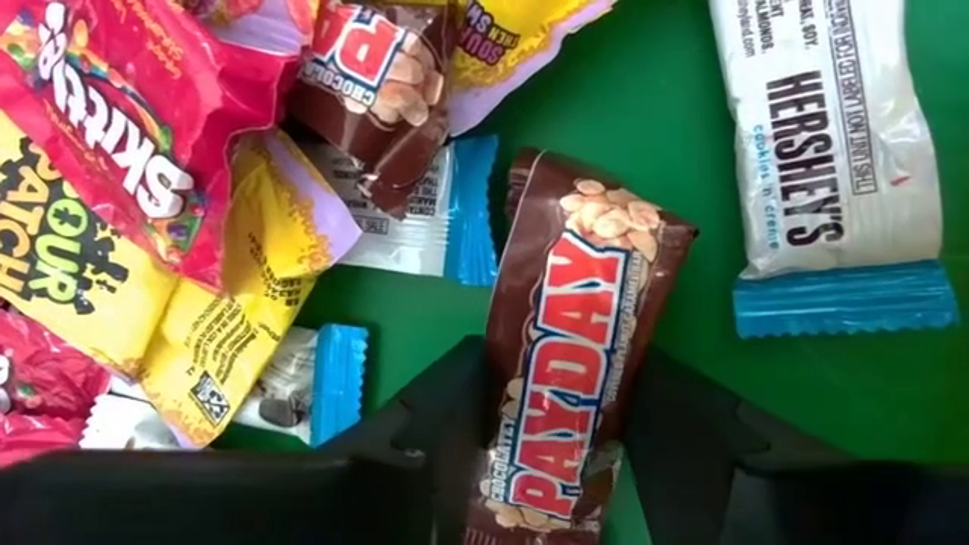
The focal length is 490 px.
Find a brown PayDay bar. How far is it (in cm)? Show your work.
Location: (368, 97)
Opposite edges: (302, 66), (446, 117)
Apparent span = √((446 - 302)² + (117 - 66)²) = 153 px
Actual span ≈ 3.1 cm
Depth = focal length · actual span / apparent span = 490 · 3.1 / 153 = 9.9 cm
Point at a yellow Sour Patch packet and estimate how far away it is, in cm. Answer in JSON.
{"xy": [82, 280], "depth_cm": 11.4}
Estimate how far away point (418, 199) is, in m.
0.11
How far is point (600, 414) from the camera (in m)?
0.09
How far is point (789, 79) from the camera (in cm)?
8.6
